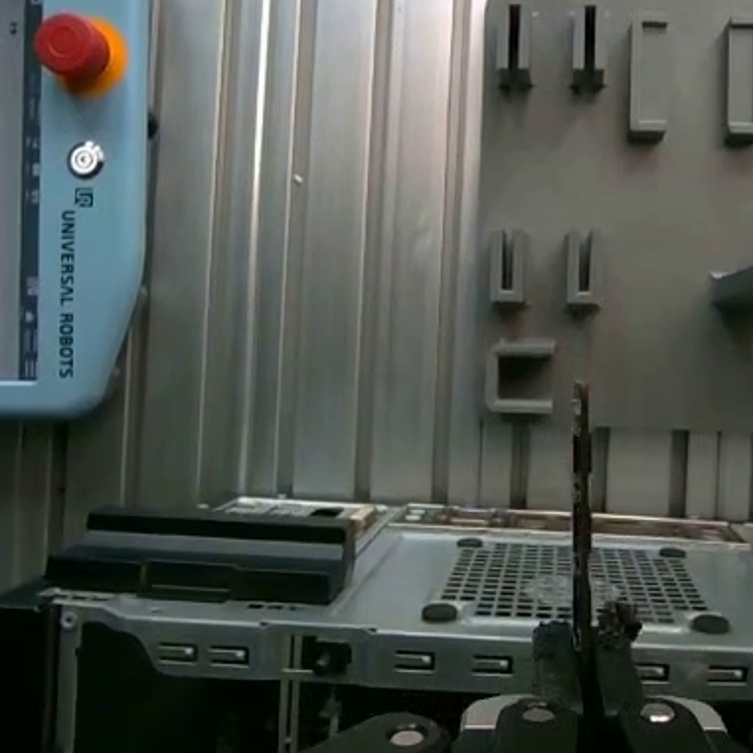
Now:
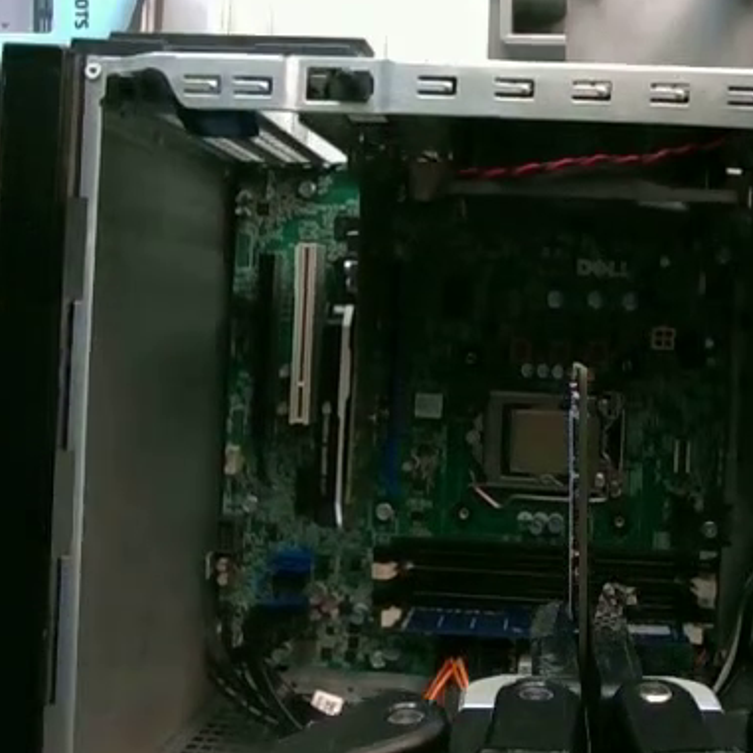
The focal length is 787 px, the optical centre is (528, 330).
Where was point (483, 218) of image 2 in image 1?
hidden
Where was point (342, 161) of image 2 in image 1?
hidden
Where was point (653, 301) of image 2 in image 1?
hidden
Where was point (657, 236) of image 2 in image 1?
hidden
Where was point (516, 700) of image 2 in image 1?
on the gripper
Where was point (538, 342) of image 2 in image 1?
hidden
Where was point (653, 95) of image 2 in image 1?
hidden
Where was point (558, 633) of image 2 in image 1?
on the gripper
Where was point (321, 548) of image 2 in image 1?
out of view
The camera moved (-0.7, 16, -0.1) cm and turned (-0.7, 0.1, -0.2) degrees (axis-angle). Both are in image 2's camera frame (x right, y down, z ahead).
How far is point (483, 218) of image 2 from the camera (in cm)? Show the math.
In image 1: hidden, so can't triangulate
Depth by eye ~ 38.0 cm
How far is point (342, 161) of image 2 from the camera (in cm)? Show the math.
In image 1: hidden, so can't triangulate
Depth by eye ~ 37.7 cm
